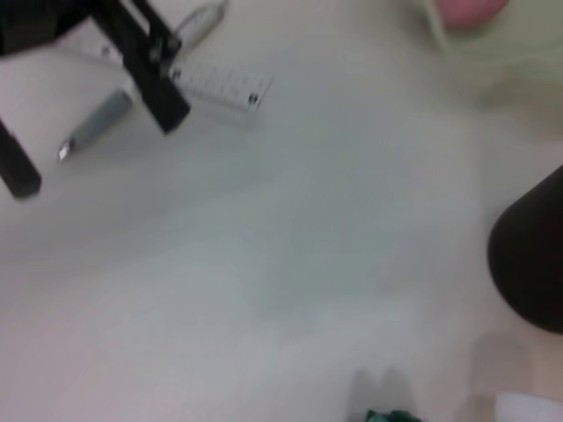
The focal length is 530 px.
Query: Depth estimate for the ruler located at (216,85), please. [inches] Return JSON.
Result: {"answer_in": 12.6}
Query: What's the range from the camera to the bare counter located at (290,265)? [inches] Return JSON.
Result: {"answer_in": 11.3}
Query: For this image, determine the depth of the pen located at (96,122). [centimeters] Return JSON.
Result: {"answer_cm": 30.1}
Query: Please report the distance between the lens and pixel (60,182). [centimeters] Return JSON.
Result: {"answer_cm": 29.9}
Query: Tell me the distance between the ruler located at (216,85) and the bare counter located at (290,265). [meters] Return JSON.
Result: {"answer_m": 0.119}
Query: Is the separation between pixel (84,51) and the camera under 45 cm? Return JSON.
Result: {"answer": true}
